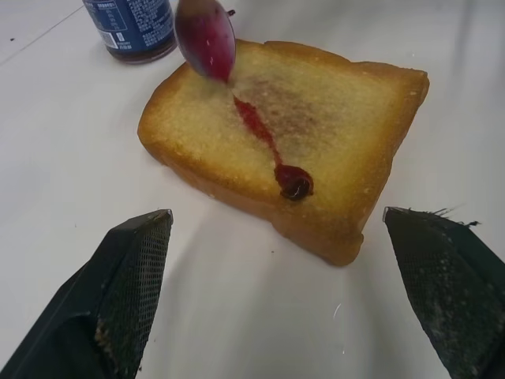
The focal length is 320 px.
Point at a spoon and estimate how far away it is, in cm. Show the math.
Position in the image: (203, 31)
Edge pixels: (177, 41), (234, 41)
Apparent size = 234 - 177 = 57 px
Real size: about 2.7 cm
Distance = focal length * real size / apparent size = 320 * 2.7 / 57 = 15.2 cm
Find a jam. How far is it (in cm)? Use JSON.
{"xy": [295, 181], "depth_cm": 13.2}
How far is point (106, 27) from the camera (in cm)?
21.2
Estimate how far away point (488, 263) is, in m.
0.062
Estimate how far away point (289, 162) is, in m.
0.142
